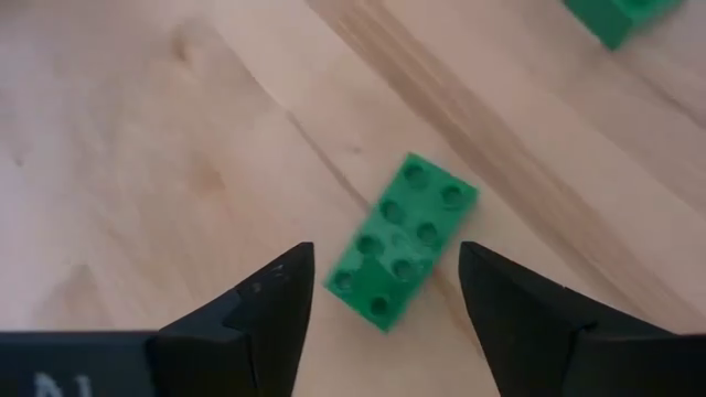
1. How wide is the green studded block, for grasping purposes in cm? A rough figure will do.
Approx. 3 cm
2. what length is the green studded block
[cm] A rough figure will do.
Approx. 6 cm
